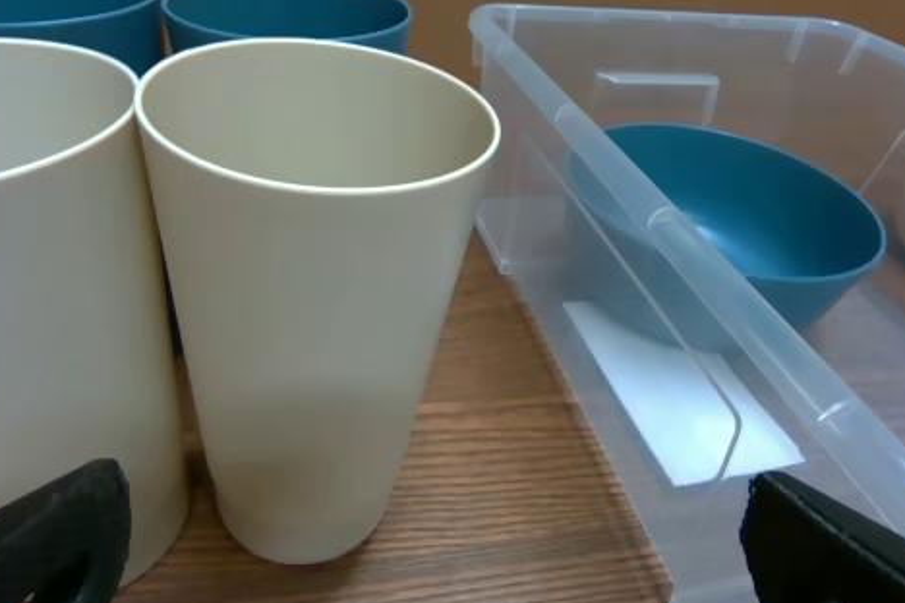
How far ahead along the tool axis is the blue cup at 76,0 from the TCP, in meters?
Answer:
0.200
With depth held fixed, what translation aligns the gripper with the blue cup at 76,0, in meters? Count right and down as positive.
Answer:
(-0.146, -0.060)
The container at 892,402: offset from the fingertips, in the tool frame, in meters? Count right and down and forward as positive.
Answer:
(0.236, 0.133, 0.192)
